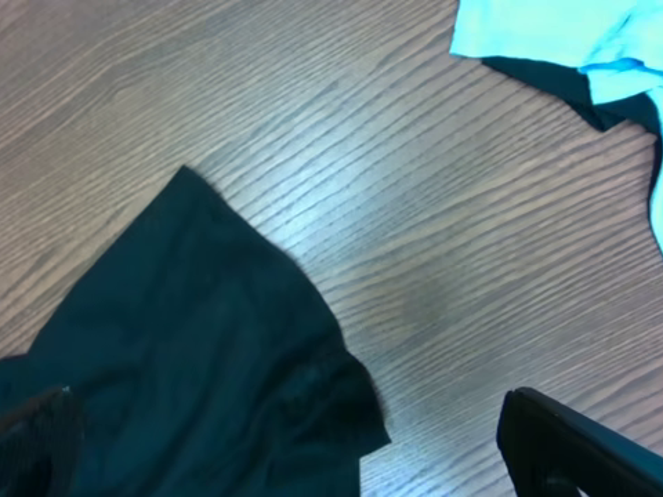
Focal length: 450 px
Tell me the distance from the viewpoint to the spot at pixel (504, 278). Tell me briefly. About 33.1cm from the camera.
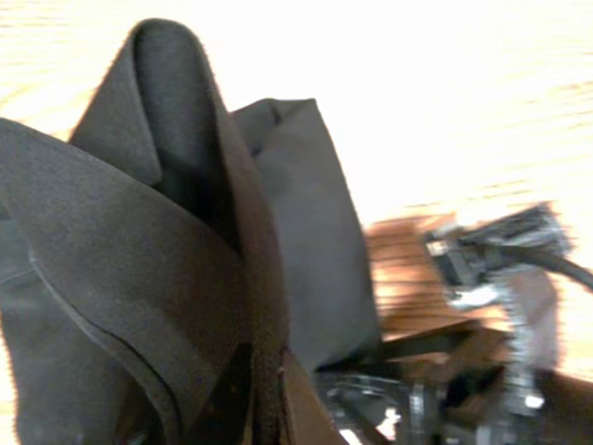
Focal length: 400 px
Tell me the distance from the viewpoint to the spot at pixel (371, 174). Tell me briefly. About 25.2cm from the camera.
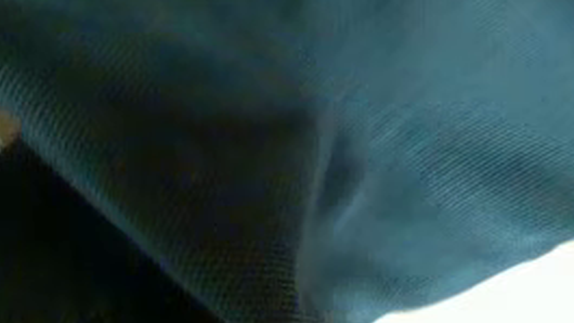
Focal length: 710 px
Tell me the distance from the viewpoint to the spot at pixel (308, 3). Tell me briefly. About 13.9cm from the camera.
